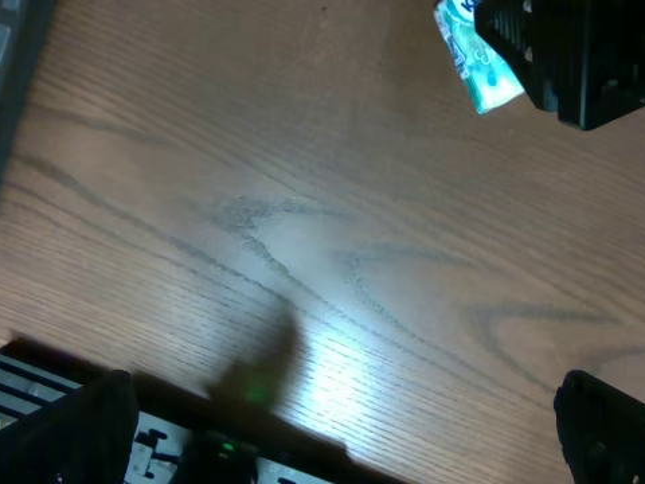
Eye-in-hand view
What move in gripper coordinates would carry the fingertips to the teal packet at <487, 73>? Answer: right by 9.5cm / up by 4.7cm / forward by 23.0cm
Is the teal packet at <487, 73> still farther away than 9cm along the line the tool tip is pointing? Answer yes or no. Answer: yes
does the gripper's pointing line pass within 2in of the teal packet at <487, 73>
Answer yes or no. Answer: no
